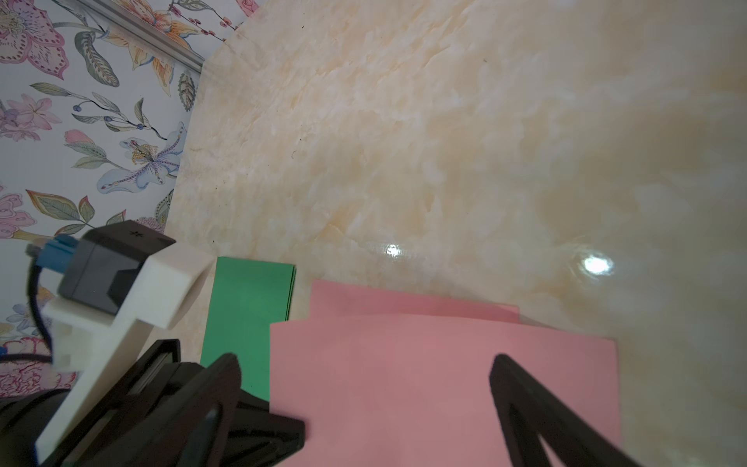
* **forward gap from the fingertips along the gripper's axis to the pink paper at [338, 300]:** 0.130 meters.
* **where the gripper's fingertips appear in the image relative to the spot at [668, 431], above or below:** Above.
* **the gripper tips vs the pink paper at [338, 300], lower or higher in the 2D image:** Lower.
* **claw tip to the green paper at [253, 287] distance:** 0.285 meters.
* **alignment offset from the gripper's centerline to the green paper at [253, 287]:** Left 0.147 meters; down 0.132 meters.
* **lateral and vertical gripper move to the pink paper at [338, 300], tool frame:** Left 0.027 meters; down 0.084 meters.
